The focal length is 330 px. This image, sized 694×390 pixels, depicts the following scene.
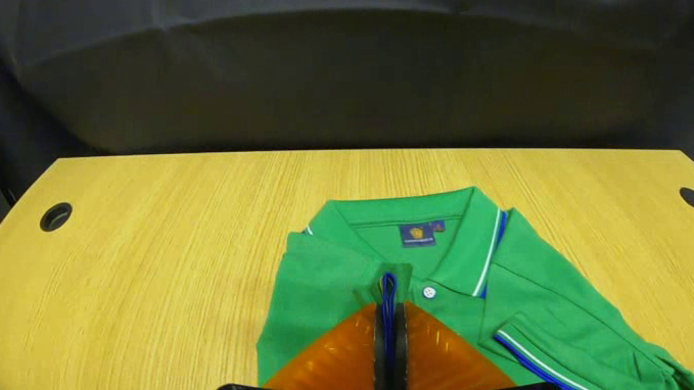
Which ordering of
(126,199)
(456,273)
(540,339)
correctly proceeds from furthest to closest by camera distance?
(126,199) → (456,273) → (540,339)

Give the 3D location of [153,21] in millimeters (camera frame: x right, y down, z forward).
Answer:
(-227, -210, 271)

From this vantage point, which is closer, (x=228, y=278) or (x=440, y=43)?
(x=228, y=278)

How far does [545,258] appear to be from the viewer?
0.723 ft

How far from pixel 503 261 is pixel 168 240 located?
294 millimetres

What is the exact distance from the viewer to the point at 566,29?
25.4cm

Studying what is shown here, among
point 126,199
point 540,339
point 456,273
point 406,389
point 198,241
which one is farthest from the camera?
point 126,199

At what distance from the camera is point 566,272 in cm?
20.6

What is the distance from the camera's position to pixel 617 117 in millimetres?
331

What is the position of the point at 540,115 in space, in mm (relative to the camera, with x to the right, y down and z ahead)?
(234, -109, 338)

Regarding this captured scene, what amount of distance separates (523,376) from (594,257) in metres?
0.139

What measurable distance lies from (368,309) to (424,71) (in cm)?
27.3

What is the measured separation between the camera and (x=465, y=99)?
0.331m

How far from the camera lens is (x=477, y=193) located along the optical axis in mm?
290

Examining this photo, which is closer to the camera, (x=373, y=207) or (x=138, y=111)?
(x=373, y=207)

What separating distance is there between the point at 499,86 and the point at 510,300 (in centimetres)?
25.8

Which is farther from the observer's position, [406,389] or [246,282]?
[246,282]

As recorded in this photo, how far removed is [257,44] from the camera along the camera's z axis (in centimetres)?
29.4

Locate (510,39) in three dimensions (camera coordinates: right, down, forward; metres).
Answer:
(0.165, -0.184, 0.272)

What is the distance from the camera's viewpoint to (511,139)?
14.45 inches

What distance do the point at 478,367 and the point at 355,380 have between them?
40 mm

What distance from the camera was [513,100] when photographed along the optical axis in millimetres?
326

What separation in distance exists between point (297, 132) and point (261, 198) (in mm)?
106
